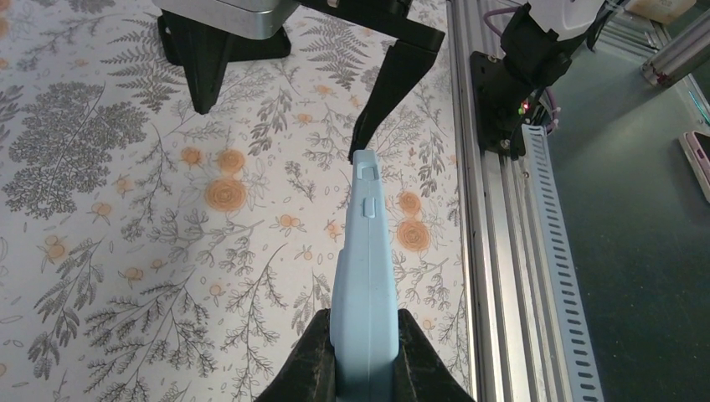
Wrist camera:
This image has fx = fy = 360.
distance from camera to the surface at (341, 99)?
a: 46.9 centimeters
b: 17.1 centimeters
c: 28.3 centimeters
a
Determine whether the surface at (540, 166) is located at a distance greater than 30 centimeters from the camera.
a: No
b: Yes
b
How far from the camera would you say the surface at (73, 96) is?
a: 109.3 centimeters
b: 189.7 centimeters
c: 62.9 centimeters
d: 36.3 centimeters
d
